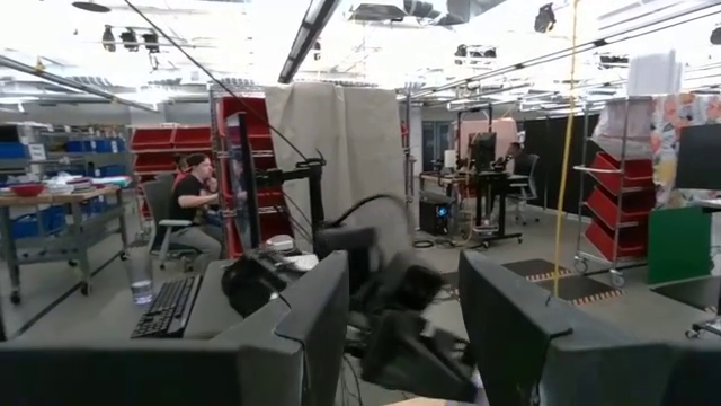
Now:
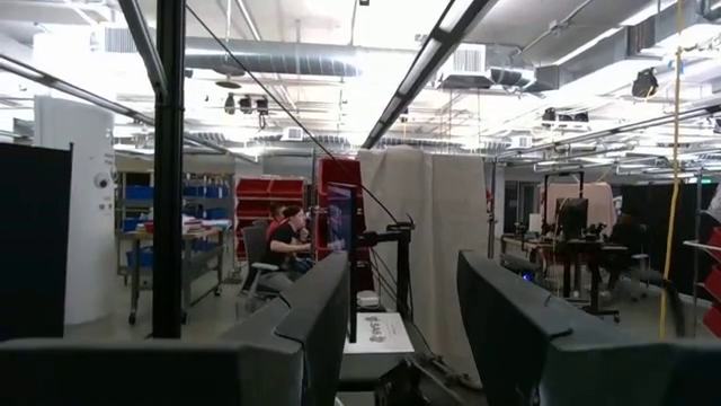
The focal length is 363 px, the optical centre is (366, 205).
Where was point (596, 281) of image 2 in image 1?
[503, 210]
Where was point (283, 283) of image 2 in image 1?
[199, 239]
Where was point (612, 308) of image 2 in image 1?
[516, 231]
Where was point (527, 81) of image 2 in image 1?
[439, 13]
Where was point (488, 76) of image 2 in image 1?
[400, 6]
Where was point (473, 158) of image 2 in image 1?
[387, 92]
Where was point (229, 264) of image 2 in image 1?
[135, 225]
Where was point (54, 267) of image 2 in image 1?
out of view
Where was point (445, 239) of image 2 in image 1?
[362, 177]
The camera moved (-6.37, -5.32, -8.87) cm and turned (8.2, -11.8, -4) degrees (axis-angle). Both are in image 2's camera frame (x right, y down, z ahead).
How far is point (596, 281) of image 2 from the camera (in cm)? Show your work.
Match in image 1: (503, 210)
Lens distortion: small
Corrected for the turn = (503, 210) rotated by (-8.2, 11.8, 4) degrees = (597, 280)
Parallax in x = 597 − 596 = 1 px, too small to triangulate
Depth ≈ 450.1 cm
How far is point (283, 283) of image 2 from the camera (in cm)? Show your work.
Match in image 1: (199, 239)
Lens distortion: small
Corrected for the turn = (199, 239) rotated by (-8.2, 11.8, 4) degrees = (277, 280)
Parallax in x = 277 − 283 = -6 px, too small to triangulate
Depth ≈ 346.4 cm
